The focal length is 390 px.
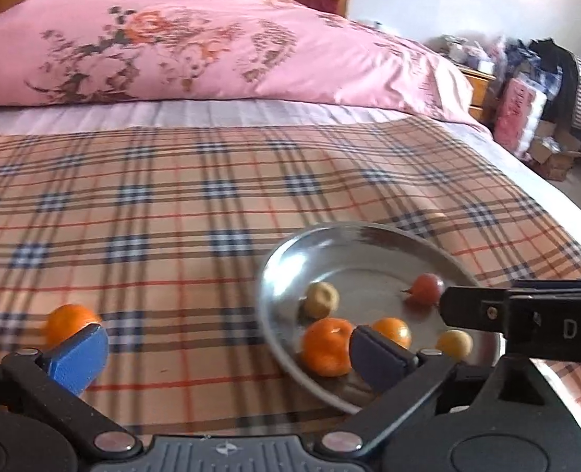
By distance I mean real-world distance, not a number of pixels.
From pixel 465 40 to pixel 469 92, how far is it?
1302 mm

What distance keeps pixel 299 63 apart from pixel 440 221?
0.576m

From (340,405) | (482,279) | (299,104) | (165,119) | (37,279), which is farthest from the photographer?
(299,104)

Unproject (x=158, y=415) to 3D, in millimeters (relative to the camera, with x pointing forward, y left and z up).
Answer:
(217, 80, -114)

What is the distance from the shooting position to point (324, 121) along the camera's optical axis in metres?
0.746

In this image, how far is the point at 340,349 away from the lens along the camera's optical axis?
0.249 meters

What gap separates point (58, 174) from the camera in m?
0.435

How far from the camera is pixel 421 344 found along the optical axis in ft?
0.987

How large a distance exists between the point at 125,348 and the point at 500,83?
8.625 ft

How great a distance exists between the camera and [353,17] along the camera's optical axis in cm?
190.2

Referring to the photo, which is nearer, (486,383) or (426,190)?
(486,383)

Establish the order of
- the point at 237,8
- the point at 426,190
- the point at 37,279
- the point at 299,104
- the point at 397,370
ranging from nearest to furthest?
1. the point at 397,370
2. the point at 37,279
3. the point at 426,190
4. the point at 299,104
5. the point at 237,8

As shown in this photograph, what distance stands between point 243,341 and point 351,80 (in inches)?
30.53

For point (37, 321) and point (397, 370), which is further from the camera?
point (37, 321)

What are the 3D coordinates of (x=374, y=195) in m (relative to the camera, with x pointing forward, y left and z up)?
(0.451, -0.100, 0.047)

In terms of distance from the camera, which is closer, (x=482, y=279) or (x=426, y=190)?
(x=482, y=279)

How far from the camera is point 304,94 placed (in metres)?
0.830

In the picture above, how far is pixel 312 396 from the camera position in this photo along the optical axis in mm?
246

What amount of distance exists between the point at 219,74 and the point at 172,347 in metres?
0.642

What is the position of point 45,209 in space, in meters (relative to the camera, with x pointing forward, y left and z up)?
(0.377, 0.275, 0.030)

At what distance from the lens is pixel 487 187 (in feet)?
1.588

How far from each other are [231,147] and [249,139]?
0.040 metres

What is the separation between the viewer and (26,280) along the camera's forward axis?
28.5 cm
